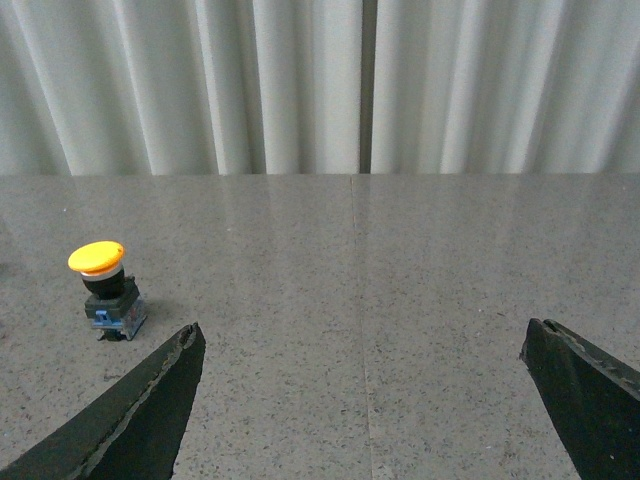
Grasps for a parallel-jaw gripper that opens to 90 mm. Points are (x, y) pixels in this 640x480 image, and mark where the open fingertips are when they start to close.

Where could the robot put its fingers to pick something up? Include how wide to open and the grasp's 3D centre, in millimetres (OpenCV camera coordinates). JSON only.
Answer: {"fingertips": [[65, 298], [146, 273]], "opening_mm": 59, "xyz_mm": [-168, 32, 312]}

